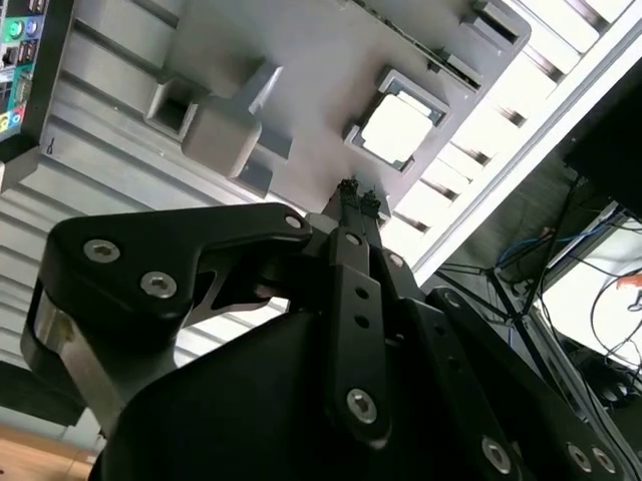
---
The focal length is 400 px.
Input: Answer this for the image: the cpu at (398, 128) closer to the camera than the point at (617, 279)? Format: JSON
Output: {"result": true}
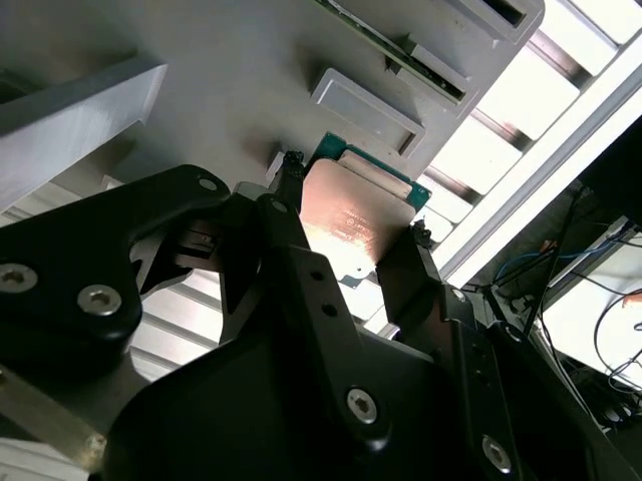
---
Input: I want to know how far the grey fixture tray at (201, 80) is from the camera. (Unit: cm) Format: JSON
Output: {"result_cm": 19.6}
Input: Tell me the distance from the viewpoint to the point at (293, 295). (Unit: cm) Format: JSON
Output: {"result_cm": 7.8}
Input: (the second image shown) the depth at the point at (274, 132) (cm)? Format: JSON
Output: {"result_cm": 21.0}
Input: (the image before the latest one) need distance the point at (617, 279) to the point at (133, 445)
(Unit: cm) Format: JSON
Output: {"result_cm": 158.6}
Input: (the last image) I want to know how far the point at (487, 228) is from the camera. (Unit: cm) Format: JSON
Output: {"result_cm": 24.9}
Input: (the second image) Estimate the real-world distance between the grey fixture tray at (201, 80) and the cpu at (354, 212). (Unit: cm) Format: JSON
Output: {"result_cm": 11.3}
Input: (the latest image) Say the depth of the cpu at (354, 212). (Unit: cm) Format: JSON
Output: {"result_cm": 14.3}
